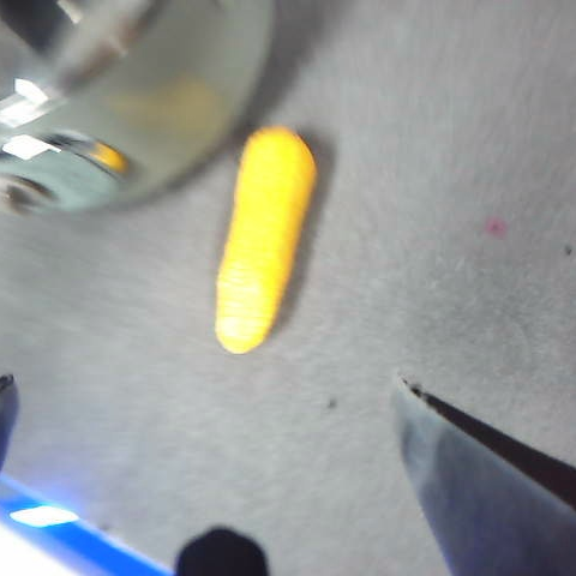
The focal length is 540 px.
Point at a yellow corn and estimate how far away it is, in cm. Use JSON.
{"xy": [279, 173], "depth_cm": 31.0}
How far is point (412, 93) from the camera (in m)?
0.328
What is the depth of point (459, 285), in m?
0.300
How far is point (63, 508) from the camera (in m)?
0.354
